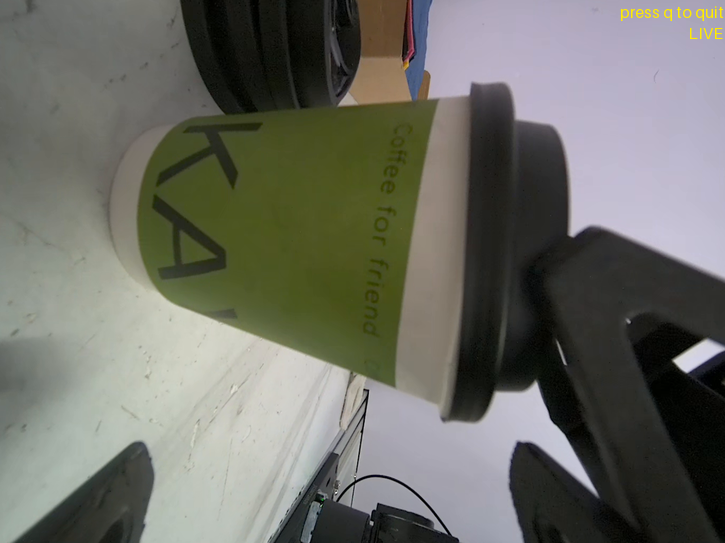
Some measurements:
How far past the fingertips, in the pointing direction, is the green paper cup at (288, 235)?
about 1.8 cm
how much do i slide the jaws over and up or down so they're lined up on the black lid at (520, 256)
3.7 cm right and 5.6 cm up
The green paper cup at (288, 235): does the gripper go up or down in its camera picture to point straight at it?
up
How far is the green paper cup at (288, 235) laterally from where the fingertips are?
1.2 cm left
